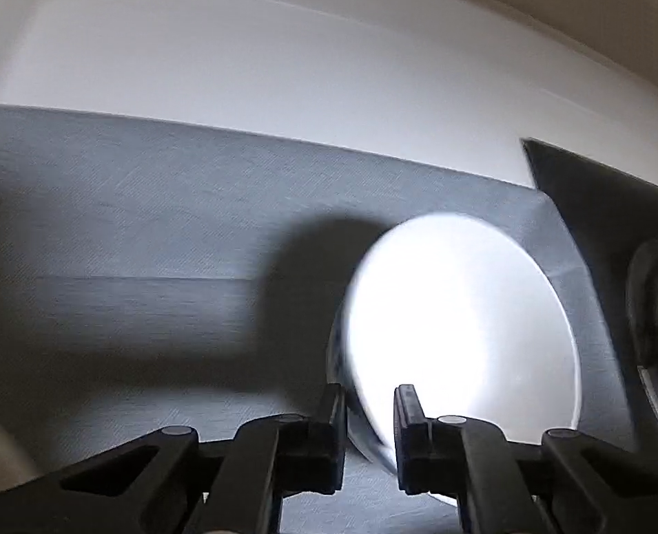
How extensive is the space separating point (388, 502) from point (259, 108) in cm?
22.1

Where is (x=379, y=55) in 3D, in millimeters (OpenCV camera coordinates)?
(35, -156, 355)

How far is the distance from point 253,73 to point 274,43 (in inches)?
1.46

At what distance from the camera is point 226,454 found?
89 mm

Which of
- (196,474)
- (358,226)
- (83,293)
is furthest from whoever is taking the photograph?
(358,226)

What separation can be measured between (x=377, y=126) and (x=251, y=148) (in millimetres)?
93

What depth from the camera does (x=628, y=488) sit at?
0.229 feet

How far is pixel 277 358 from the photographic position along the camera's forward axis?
22.2cm

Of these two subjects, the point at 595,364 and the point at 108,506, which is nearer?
the point at 108,506

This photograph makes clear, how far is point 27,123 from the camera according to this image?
0.707 ft

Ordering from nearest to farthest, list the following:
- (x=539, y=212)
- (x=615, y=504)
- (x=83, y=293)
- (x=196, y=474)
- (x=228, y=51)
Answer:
(x=615, y=504) → (x=196, y=474) → (x=83, y=293) → (x=228, y=51) → (x=539, y=212)

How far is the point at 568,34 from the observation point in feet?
1.267

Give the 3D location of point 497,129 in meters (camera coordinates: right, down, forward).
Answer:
(0.128, -0.108, 0.372)

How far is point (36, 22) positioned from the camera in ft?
0.833

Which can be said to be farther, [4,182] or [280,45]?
[280,45]

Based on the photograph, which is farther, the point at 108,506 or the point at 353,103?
the point at 353,103

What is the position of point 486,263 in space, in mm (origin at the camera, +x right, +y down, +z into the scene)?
(64, -1, 202)

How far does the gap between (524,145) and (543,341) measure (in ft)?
0.742

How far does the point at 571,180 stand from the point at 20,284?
0.386 m

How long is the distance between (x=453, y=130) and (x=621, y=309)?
0.182 m

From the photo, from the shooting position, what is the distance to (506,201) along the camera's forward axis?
326 millimetres

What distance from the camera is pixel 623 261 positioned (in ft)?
1.184

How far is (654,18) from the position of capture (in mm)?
359
